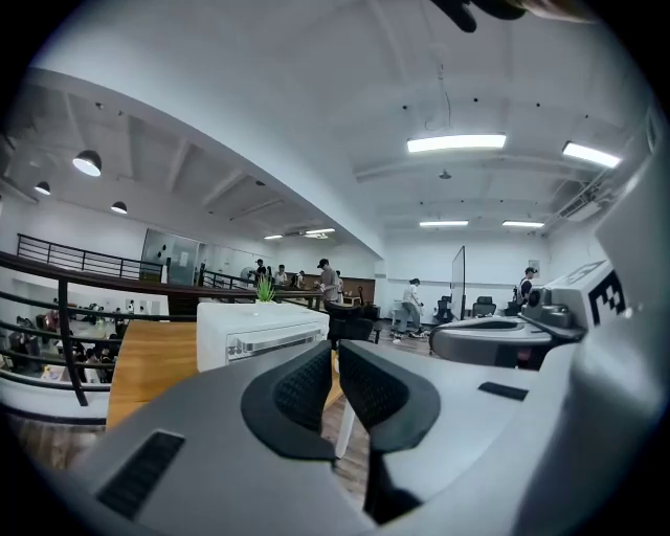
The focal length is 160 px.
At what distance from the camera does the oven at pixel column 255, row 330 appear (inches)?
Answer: Maybe 14.3 inches.
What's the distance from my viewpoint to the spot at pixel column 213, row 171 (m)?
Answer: 2.840 metres, roughly.
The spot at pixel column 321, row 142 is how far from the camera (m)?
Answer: Maybe 2.025 metres.
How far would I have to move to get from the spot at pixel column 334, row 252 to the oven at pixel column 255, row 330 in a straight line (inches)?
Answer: Around 204.9 inches.
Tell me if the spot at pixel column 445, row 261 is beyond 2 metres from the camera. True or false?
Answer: true
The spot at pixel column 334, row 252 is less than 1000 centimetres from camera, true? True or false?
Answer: true
